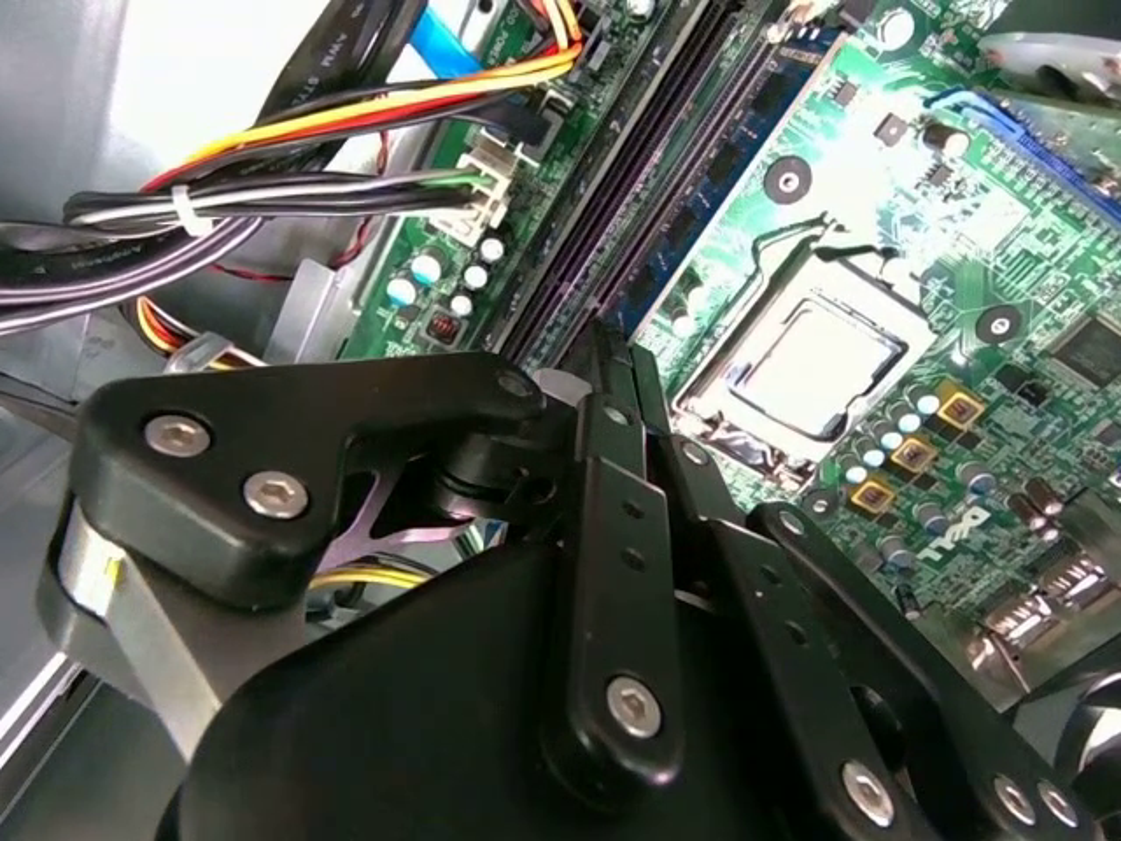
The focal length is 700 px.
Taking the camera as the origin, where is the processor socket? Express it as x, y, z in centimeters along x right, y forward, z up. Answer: (7.5, 19.1, 2.2)
